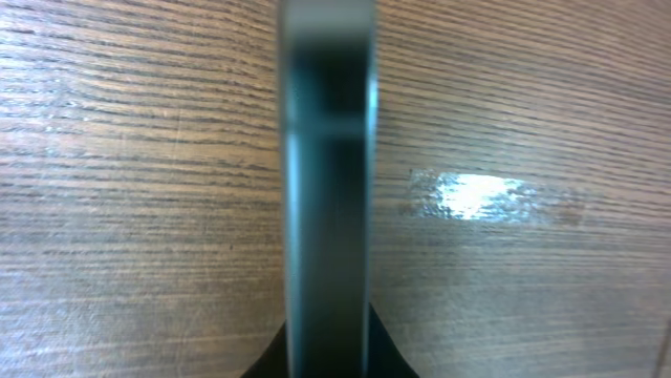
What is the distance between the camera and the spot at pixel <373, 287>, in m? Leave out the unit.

0.123

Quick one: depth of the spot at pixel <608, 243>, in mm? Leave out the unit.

155

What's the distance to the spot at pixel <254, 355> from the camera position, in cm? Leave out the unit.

11.4

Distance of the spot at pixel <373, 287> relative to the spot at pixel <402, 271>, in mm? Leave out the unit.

12

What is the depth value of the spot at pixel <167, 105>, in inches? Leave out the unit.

3.7

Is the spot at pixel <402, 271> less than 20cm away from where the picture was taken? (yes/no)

Yes.

